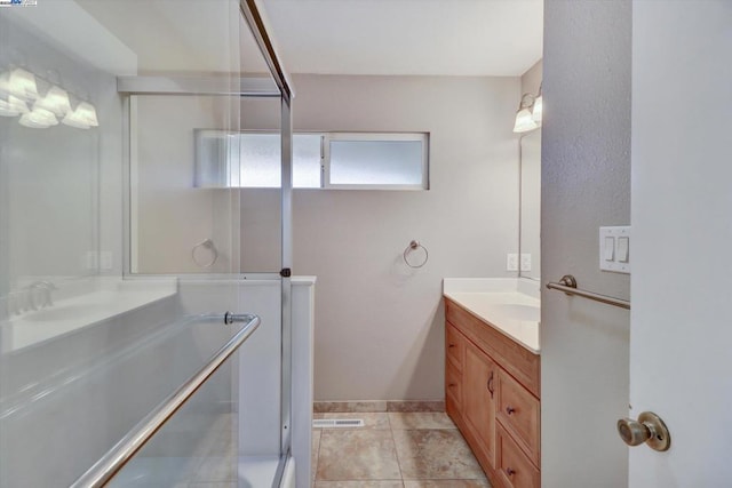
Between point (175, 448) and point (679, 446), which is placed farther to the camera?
point (175, 448)

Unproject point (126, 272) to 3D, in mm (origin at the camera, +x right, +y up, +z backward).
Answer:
(-789, -94, -997)

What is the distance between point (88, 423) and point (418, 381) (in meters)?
1.96

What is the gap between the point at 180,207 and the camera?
39.7 inches

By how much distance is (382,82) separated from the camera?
2.29 meters

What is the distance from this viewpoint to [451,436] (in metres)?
2.00

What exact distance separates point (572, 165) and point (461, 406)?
1.65m

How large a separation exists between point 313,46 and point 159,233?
160 centimetres

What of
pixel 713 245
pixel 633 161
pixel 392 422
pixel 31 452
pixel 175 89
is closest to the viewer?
pixel 713 245

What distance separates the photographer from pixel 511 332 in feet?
4.42

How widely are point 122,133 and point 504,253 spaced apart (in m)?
2.34

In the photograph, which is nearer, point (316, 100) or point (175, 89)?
point (175, 89)

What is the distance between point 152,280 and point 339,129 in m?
1.70

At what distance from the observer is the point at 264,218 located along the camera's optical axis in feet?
7.49

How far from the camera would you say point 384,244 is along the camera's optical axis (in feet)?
7.59

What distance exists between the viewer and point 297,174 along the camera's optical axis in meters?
2.34

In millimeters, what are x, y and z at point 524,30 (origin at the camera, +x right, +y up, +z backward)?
(941, 1270, -1799)

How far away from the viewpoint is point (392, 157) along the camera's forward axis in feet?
7.82

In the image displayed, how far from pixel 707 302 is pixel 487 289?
6.43ft

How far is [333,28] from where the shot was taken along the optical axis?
1.79 m

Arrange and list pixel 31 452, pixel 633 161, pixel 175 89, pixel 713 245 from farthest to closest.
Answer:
pixel 175 89 > pixel 31 452 > pixel 633 161 > pixel 713 245

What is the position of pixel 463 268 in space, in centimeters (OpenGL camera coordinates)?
(75, -18, -233)

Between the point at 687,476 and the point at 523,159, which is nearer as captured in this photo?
the point at 687,476
